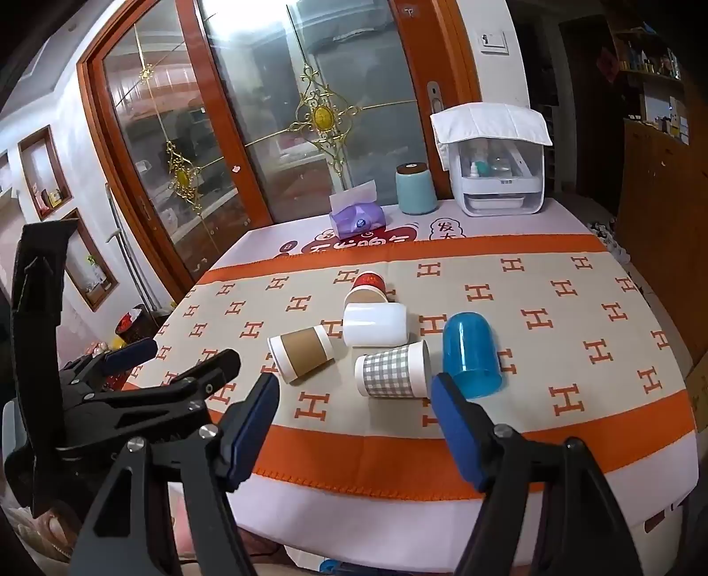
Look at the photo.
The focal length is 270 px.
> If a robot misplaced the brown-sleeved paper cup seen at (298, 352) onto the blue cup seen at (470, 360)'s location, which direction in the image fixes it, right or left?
left
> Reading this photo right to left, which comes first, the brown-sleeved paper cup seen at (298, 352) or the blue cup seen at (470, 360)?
the blue cup
